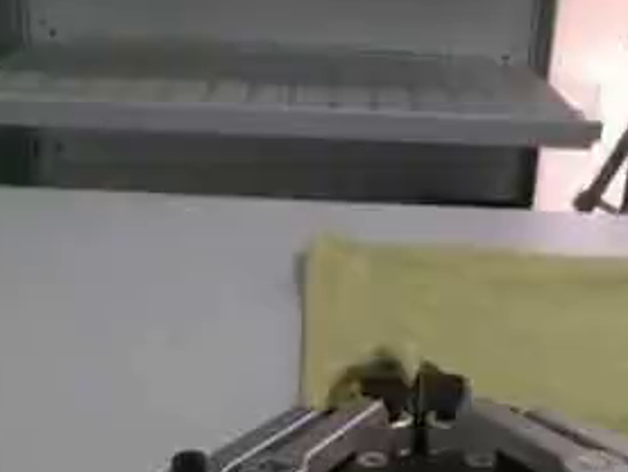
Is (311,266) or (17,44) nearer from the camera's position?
(311,266)

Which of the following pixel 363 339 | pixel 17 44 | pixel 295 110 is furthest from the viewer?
pixel 17 44

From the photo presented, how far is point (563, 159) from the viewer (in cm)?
142.0

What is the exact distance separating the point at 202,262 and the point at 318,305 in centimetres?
8.3

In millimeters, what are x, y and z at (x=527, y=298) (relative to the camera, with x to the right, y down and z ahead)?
(119, 35, 412)

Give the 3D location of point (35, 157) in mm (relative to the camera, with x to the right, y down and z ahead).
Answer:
(-495, -141, 1368)

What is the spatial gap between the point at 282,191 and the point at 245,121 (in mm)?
391

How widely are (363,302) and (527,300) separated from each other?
9.2 cm

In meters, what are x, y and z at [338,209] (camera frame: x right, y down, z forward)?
(0.018, -0.019, 0.520)

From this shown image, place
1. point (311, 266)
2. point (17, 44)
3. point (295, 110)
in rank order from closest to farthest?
point (311, 266) < point (295, 110) < point (17, 44)

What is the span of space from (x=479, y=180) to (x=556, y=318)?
3.304 ft

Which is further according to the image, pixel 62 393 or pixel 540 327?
pixel 540 327

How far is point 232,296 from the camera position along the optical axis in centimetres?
40.5

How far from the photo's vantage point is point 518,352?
363mm

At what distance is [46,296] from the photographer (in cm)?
40.0

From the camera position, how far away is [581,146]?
0.989 m

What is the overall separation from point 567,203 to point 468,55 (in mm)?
373

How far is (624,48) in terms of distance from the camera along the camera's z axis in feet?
4.359

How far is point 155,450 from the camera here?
0.294 meters

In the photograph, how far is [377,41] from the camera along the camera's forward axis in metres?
1.305

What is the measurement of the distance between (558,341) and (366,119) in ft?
2.159

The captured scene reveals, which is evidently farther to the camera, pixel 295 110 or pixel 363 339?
pixel 295 110

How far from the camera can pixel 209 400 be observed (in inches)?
12.75
